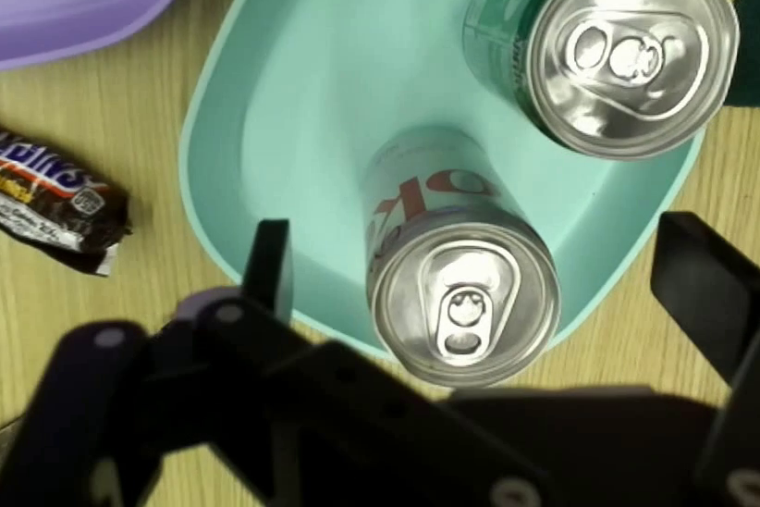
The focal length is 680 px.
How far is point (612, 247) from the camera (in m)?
0.281
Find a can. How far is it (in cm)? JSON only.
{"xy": [601, 24], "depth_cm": 17.2}
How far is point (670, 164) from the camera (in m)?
0.264
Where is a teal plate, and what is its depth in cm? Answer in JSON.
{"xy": [334, 68], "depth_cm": 28.1}
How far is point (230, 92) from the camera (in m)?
0.272
